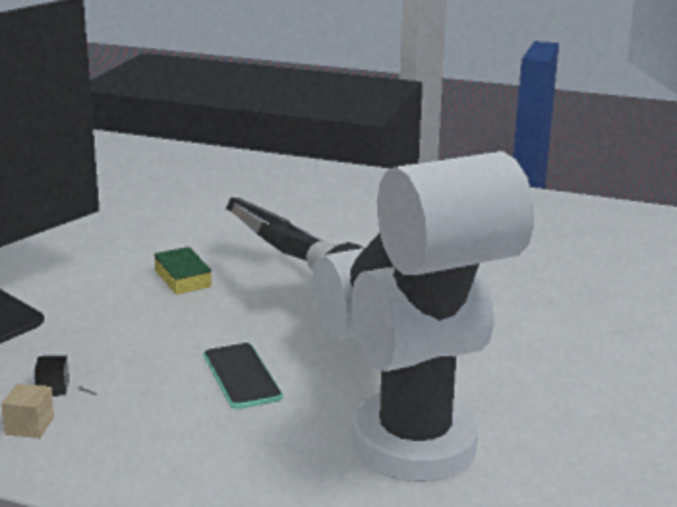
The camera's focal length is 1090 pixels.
Work out which of the cube seen at (x=53, y=374) and the sponge seen at (x=182, y=269) is closer to the camera.
=> the cube
i need the depth for the point at (x=238, y=347)
Give it in feet.
=> roughly 4.8 feet
Is the gap between the camera and the block seen at (x=28, y=411) smaller than 2 feet?
=> no
Check: the point at (x=594, y=204) nearer than 11 feet to camera?
=> yes
For this image, determine the depth of the point at (x=563, y=297). Give it in feet.
=> roughly 5.4 feet
Depth to the point at (x=403, y=434), please. Give it in feet.
=> roughly 4.1 feet
How much greater is the camera distance to the point at (x=182, y=213) than to the point at (x=310, y=446), in feet?
=> roughly 2.0 feet
